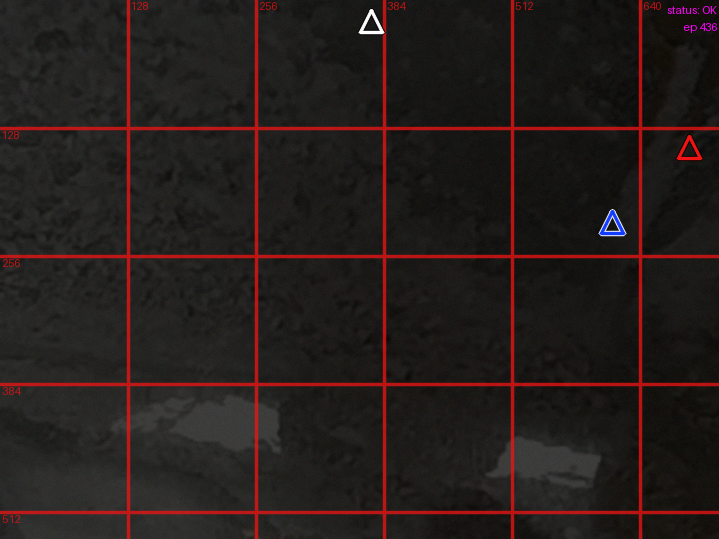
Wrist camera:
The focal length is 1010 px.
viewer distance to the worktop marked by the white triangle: 8.3 cm
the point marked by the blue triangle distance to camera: 8.4 cm
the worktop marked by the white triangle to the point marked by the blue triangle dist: 2.6 cm
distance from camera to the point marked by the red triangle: 8.0 cm
